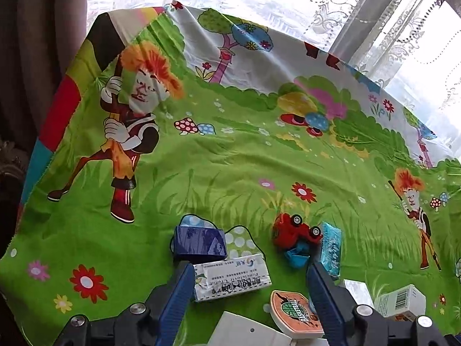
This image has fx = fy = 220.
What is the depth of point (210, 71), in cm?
34.6
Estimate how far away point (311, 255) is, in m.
0.247
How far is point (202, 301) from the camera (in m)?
0.175
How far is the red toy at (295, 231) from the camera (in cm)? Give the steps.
Physical size ≈ 5.5 cm
Edge pixels: (272, 231), (321, 231)
Size in the image = 321 - 272 = 49 px
Depth = focal length * physical size / size in the image = 220 * 5.5 / 49 = 24.7 cm
